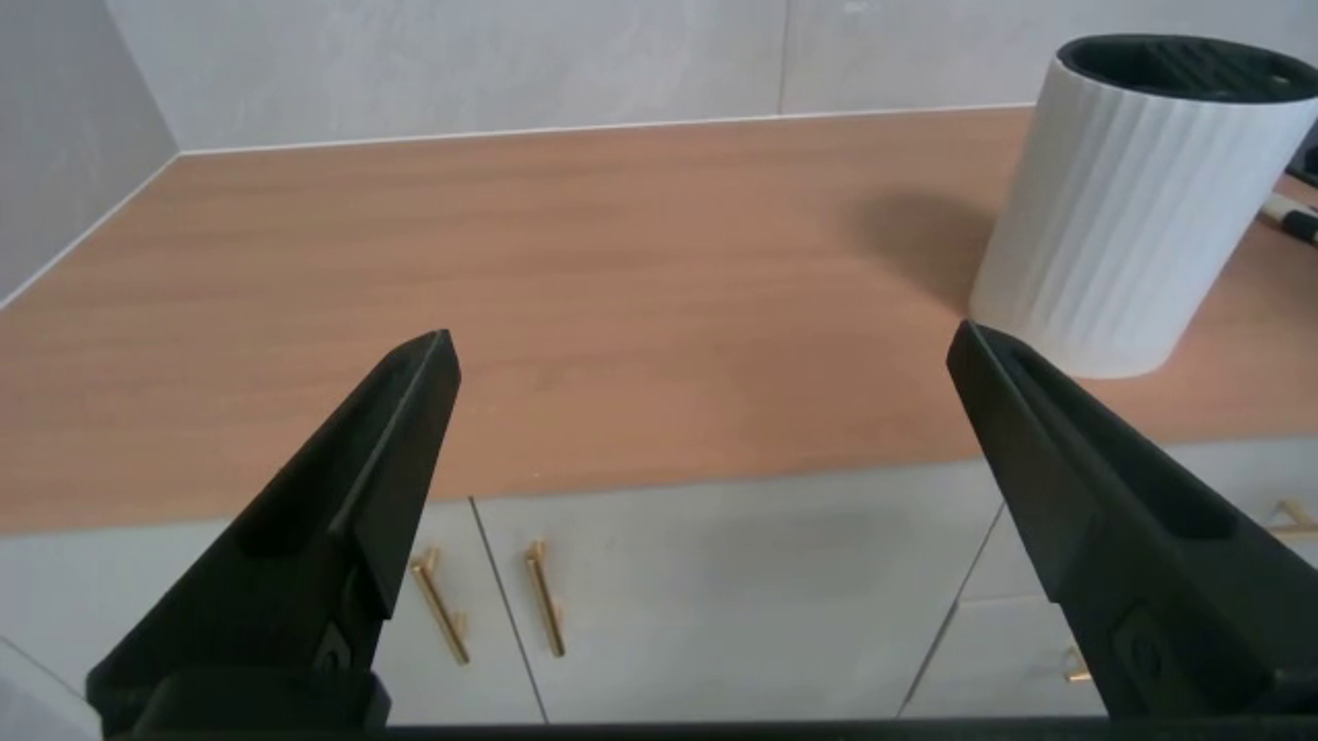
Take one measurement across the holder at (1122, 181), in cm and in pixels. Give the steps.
Physical size ≈ 14.2 cm
Opposite edges: (1030, 129), (1236, 245)
Size in pixels = √((1236 − 1030)² + (245 − 129)²) = 236 px
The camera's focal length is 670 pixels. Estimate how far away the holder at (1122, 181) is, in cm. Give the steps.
Distance from the camera = focal length × physical size ÷ size in pixels = 670 × 14.2 ÷ 236 = 40.3 cm
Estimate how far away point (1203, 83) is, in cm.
38.0
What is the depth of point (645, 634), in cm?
58.7
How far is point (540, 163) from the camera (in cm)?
78.8
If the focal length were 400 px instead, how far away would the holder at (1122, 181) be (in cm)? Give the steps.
Distance from the camera = focal length × physical size ÷ size in pixels = 400 × 14.2 ÷ 236 = 24.1 cm
